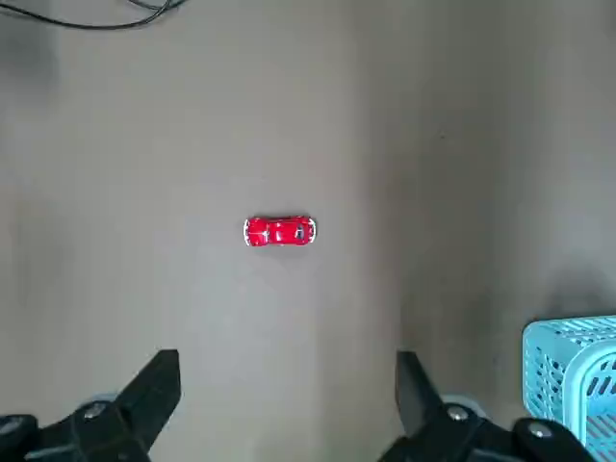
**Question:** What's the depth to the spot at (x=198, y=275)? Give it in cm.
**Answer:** 64.2 centimetres.

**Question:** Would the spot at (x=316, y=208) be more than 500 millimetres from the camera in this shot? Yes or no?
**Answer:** Yes.

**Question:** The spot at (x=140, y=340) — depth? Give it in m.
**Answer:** 0.656 metres.

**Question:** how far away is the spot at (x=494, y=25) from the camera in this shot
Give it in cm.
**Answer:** 59.0 centimetres.

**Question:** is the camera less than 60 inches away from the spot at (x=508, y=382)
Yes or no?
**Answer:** Yes.

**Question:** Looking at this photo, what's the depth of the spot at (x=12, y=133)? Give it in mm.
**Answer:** 613 millimetres.

